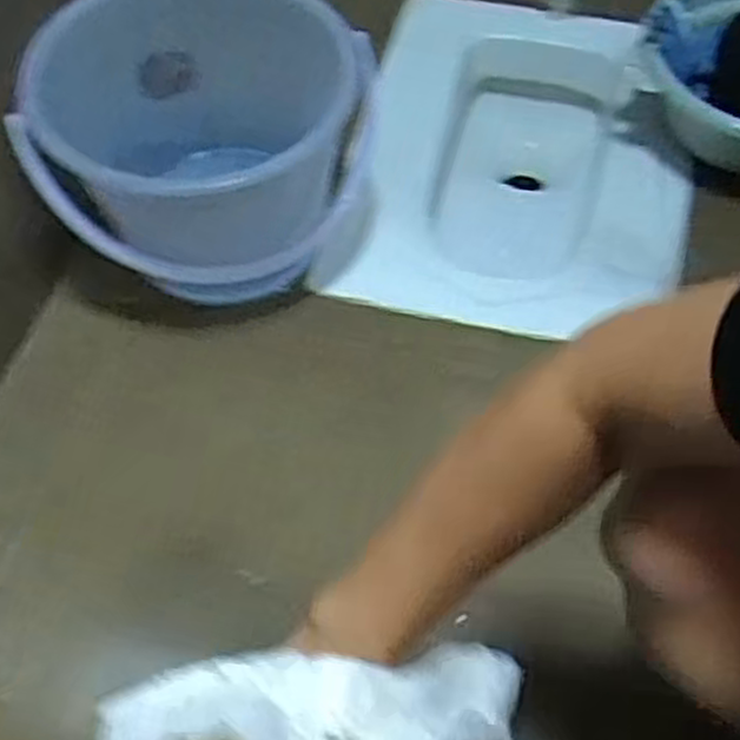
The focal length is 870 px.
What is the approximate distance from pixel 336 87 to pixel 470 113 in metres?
0.30

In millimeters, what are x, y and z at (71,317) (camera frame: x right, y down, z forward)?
(-302, -51, 910)

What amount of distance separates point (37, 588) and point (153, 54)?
0.58 m

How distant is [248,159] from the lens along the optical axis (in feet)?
3.57

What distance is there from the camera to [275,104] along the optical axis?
3.443 feet

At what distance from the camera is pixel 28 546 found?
0.84 m

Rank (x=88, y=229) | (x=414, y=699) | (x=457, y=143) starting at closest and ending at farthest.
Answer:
1. (x=414, y=699)
2. (x=88, y=229)
3. (x=457, y=143)

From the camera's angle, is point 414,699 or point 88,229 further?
point 88,229

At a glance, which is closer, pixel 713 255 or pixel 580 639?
pixel 580 639

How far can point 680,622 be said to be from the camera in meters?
0.42

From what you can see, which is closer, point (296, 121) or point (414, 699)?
point (414, 699)

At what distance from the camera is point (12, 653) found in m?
0.81

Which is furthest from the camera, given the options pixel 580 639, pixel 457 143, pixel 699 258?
pixel 457 143

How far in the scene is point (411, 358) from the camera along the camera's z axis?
0.94 metres

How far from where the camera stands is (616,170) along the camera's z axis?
1.08 meters

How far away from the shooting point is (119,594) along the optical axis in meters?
0.84

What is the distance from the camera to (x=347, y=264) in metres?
1.00

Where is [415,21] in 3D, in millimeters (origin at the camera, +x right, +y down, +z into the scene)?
(62, -459, 1207)

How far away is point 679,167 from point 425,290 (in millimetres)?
339

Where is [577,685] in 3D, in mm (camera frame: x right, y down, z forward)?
(197, 299, 799)

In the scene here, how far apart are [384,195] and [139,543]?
1.800 feet

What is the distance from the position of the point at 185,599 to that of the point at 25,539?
6.32 inches

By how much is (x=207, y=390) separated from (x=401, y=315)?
233 millimetres
